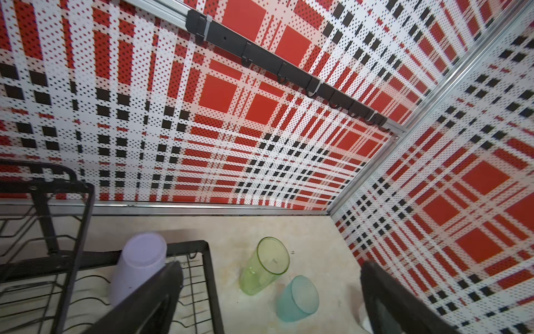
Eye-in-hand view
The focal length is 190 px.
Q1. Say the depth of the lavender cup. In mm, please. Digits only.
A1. 291

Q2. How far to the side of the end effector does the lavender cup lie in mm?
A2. 199 left

